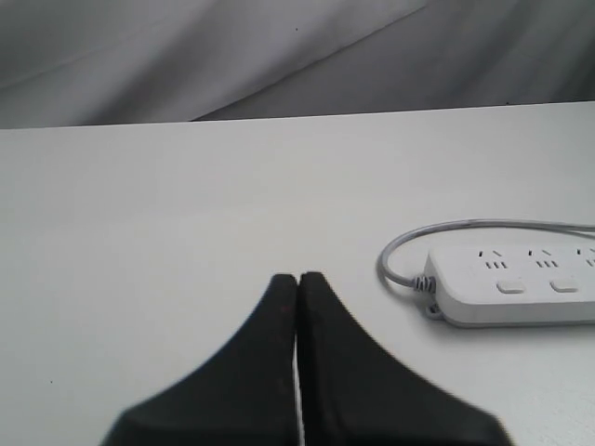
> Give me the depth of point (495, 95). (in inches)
42.1 inches
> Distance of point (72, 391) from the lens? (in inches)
12.0 inches
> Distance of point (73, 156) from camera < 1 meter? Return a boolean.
true
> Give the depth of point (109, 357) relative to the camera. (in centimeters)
32.7 centimeters
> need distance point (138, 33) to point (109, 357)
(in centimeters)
65.7 centimeters
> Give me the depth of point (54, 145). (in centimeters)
61.7 centimeters
